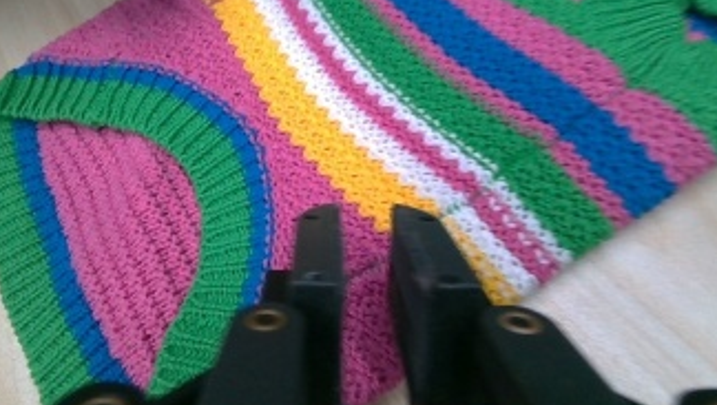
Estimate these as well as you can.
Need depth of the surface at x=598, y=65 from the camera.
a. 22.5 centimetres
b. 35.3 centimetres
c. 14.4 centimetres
c.
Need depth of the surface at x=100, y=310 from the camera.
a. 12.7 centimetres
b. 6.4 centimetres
a.
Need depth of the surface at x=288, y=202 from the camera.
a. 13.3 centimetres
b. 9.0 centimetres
a.
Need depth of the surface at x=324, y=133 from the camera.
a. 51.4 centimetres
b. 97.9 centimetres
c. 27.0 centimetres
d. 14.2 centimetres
d.
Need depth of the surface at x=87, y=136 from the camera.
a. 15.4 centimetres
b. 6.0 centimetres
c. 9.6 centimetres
a.
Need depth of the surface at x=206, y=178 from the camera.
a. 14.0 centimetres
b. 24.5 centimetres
a.
